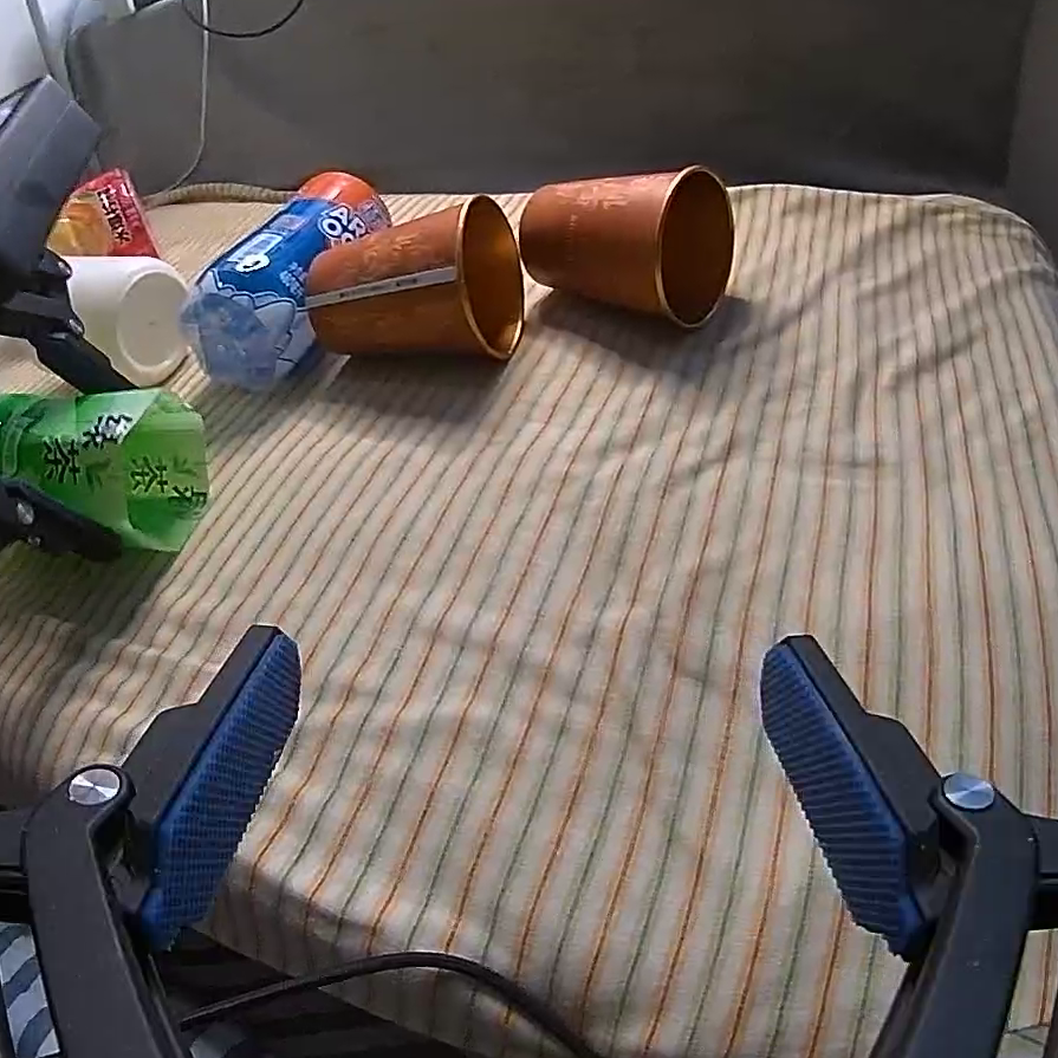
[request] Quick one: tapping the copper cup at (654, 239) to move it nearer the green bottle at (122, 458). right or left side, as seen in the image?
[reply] right
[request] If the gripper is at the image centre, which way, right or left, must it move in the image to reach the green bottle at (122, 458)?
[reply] left
